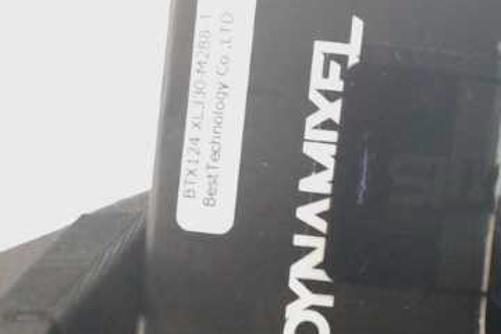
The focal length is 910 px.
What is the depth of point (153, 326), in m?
0.130
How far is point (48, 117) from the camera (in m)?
0.192
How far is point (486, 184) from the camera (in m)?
0.125
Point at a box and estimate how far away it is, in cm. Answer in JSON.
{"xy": [323, 202], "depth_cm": 12.6}
